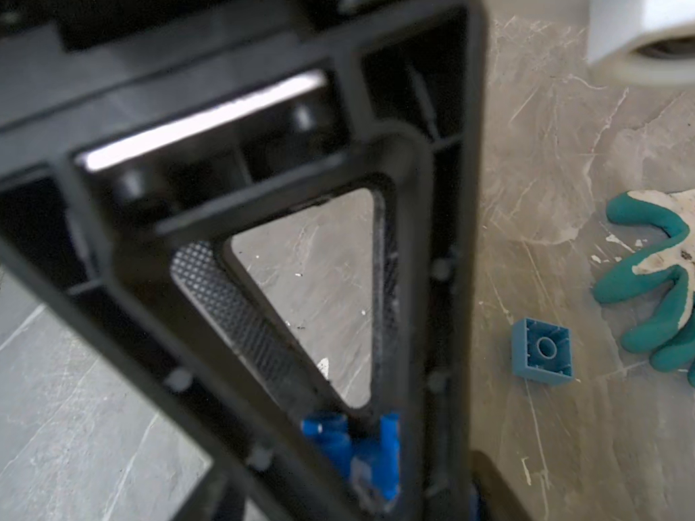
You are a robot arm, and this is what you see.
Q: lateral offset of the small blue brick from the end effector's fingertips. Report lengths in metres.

0.129m right.

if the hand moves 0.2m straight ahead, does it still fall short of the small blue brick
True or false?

False.

